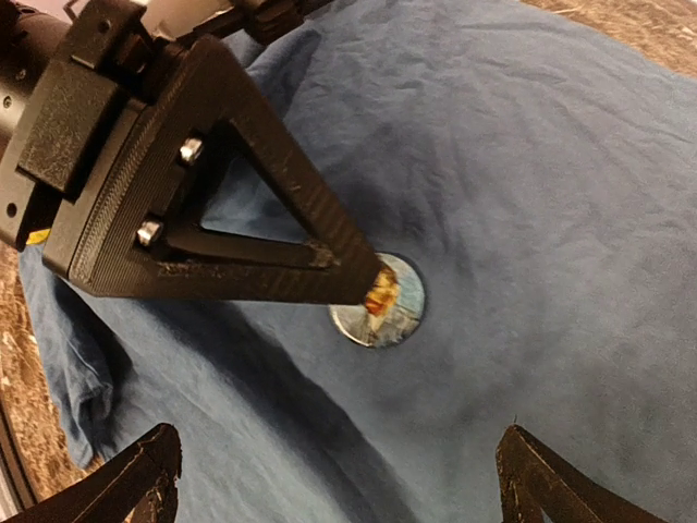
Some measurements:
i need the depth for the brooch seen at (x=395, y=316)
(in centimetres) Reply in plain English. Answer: By my estimate, the brooch seen at (x=395, y=316) is 16.4 centimetres from the camera.
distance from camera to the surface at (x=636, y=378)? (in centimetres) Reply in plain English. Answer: The camera is separated from the surface at (x=636, y=378) by 12.6 centimetres.
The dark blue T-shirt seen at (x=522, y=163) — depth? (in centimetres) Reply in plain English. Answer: In camera coordinates, the dark blue T-shirt seen at (x=522, y=163) has a depth of 17.1 centimetres.
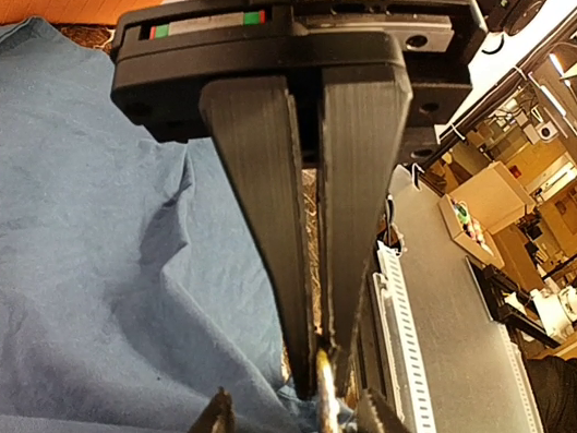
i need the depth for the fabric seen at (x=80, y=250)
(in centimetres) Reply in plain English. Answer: By my estimate, the fabric seen at (x=80, y=250) is 24.0 centimetres from the camera.
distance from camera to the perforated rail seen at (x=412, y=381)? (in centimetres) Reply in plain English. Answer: The camera is separated from the perforated rail seen at (x=412, y=381) by 39.0 centimetres.
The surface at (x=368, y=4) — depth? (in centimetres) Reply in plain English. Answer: In camera coordinates, the surface at (x=368, y=4) has a depth of 8.2 centimetres.
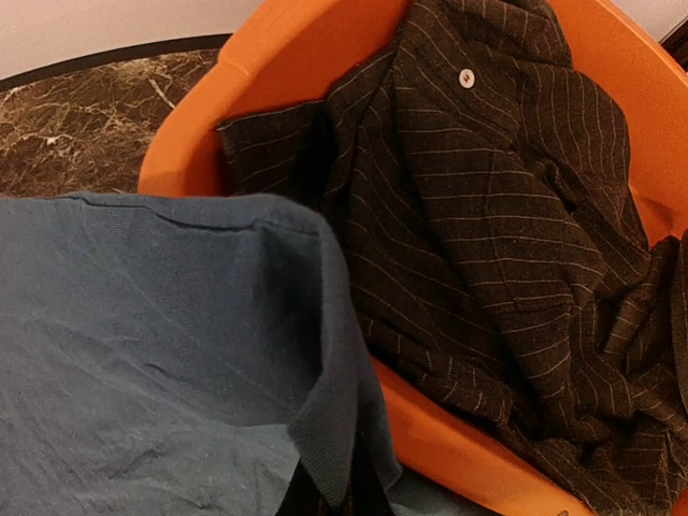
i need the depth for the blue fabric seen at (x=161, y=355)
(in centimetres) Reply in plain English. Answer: By my estimate, the blue fabric seen at (x=161, y=355) is 15.9 centimetres from the camera.
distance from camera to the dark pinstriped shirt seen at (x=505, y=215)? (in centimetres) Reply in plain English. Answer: The camera is separated from the dark pinstriped shirt seen at (x=505, y=215) by 16.7 centimetres.
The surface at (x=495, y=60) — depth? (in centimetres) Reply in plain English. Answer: In camera coordinates, the surface at (x=495, y=60) has a depth of 17.8 centimetres.
